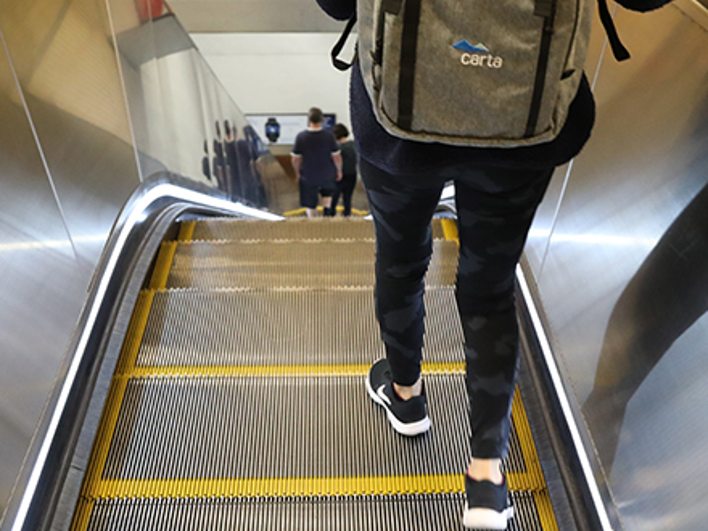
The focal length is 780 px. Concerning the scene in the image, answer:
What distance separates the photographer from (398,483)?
8.24 feet

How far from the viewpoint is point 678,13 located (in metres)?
2.08

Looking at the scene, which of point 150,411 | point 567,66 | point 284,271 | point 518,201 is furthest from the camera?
point 284,271

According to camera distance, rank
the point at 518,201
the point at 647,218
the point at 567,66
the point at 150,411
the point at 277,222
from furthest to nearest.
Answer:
the point at 277,222 → the point at 150,411 → the point at 647,218 → the point at 518,201 → the point at 567,66

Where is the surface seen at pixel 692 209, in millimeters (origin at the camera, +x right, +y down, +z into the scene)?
(821, -133, 1887)

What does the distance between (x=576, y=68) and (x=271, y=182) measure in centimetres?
1499

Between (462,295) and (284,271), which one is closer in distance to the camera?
(462,295)

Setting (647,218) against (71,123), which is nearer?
(647,218)

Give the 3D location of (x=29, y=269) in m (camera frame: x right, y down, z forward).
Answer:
(-0.98, 0.01, 2.39)

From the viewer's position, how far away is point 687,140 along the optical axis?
6.43ft

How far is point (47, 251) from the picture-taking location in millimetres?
2552

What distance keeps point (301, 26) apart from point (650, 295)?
1151 centimetres

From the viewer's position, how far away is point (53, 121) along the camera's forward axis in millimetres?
2776

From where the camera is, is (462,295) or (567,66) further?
(462,295)

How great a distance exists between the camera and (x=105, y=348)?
2.91 meters

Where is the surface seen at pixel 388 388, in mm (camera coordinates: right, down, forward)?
(120, 427, 2684)

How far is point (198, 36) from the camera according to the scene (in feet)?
49.9

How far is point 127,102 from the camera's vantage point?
386cm

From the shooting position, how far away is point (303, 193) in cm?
1038

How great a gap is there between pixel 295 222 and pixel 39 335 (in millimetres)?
3125

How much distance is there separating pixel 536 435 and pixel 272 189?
13865 mm

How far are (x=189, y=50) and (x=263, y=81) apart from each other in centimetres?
1046

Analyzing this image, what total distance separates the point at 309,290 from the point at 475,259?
5.30 ft
